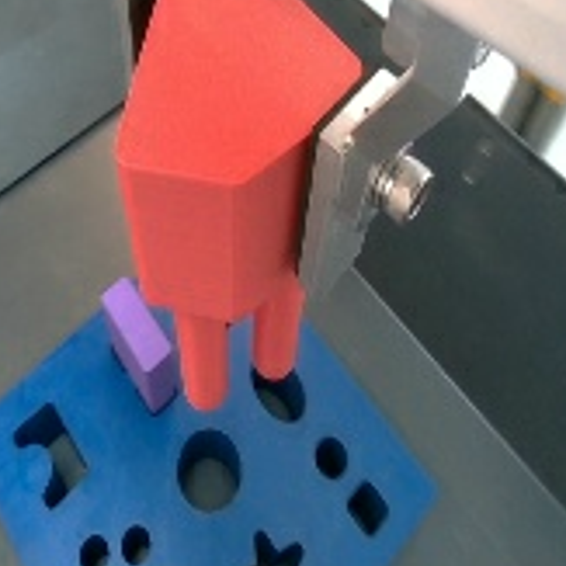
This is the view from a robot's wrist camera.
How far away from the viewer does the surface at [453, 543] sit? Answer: ~41 cm
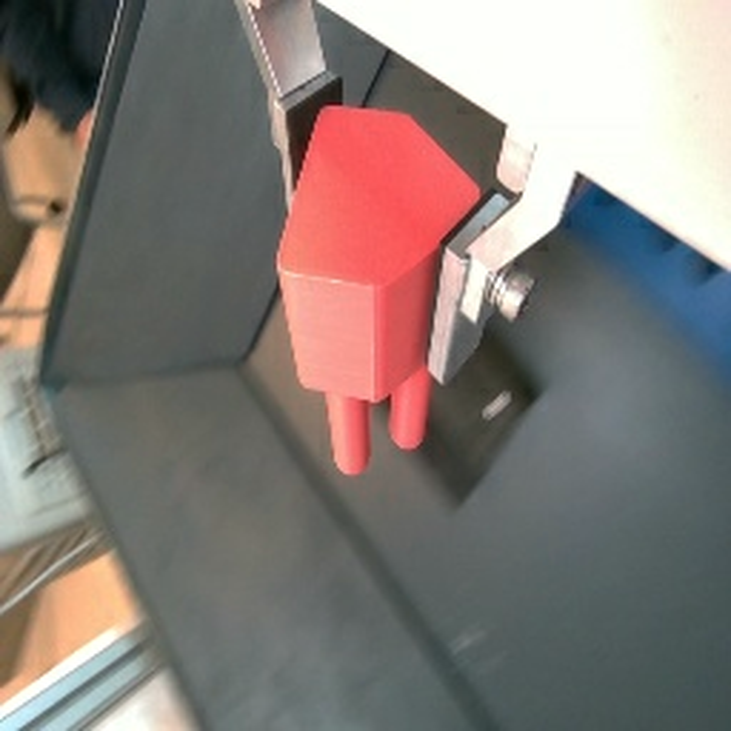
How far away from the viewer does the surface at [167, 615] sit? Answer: ~46 cm
